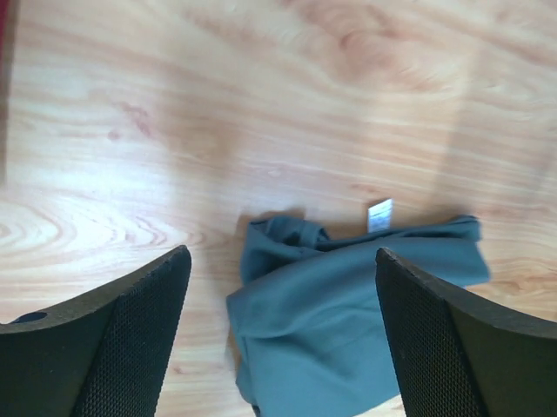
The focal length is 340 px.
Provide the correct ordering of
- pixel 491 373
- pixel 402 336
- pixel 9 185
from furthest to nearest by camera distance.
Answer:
pixel 9 185 > pixel 402 336 > pixel 491 373

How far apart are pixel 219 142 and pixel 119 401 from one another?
0.626ft

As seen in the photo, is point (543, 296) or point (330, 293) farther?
point (543, 296)

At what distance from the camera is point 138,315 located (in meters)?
0.10

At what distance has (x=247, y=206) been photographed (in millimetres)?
269

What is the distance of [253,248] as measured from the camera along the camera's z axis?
0.836 ft

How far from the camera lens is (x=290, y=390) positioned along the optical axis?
0.952ft

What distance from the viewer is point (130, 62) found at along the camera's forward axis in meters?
0.22

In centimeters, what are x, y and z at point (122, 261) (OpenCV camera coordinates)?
(-12.3, 3.9, 25.6)

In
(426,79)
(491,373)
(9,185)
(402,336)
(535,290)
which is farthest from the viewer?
(535,290)

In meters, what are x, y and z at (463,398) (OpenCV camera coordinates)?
(0.041, 0.043, 0.076)

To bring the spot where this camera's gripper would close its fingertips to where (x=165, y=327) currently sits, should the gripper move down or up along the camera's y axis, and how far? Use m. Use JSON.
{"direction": "down", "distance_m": 0.021}

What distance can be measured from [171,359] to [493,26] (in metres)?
0.39

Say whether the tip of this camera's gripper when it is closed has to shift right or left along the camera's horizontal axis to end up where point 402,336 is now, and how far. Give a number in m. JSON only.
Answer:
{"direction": "right", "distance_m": 0.041}

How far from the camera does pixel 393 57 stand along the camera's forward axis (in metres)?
0.26

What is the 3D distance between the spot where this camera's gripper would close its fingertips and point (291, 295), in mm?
97

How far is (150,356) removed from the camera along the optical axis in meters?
0.11

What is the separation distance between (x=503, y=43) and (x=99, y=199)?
0.35 metres

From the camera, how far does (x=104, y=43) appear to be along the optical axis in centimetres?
21.2

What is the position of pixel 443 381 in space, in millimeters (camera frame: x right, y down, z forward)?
(41, 44, 86)

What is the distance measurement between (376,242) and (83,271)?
0.23 meters

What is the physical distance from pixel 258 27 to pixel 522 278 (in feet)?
1.24

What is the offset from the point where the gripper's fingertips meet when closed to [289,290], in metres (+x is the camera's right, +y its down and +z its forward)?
(0.005, 0.035, 0.088)

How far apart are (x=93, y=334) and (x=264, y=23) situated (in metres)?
0.23

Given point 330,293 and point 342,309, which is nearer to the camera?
point 330,293

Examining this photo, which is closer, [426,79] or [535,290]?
[426,79]

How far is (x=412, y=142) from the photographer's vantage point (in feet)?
0.95
